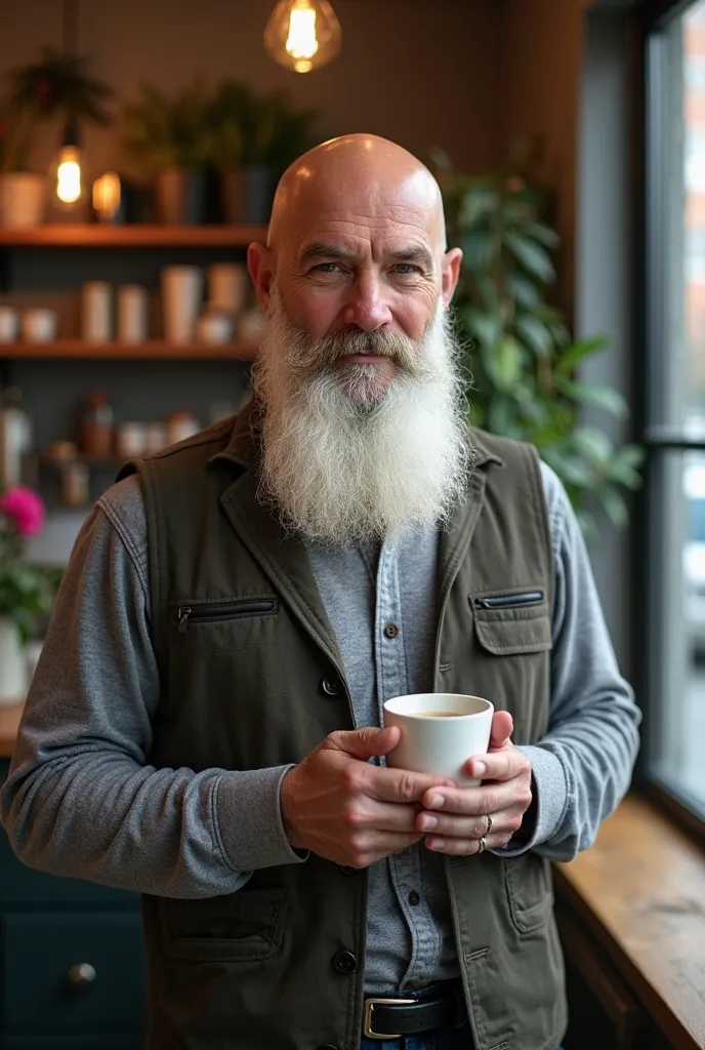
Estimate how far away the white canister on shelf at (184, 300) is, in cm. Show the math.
Endpoints: (181, 265), (181, 345)
True span: about 27.9 cm
Span in pixels = 345 - 265 = 80 px
Focal length: about 1160 px
Depth = focal length * true span / span in pixels = 1160 * 27.9 / 80 = 404.6 cm
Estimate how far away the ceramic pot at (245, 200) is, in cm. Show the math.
Endpoints: (248, 167), (248, 226)
True span: about 19.8 cm
Span in pixels = 226 - 167 = 59 px
Depth = focal length * true span / span in pixels = 1160 * 19.8 / 59 = 389.3 cm
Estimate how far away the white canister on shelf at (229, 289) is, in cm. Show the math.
Endpoints: (229, 263), (229, 314)
True span: about 17.8 cm
Span in pixels = 314 - 263 = 51 px
Depth = focal length * true span / span in pixels = 1160 * 17.8 / 51 = 404.9 cm
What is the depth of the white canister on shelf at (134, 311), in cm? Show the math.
Endpoints: (132, 284), (132, 345)
True span: about 21.2 cm
Span in pixels = 345 - 284 = 61 px
Depth = focal length * true span / span in pixels = 1160 * 21.2 / 61 = 403.1 cm
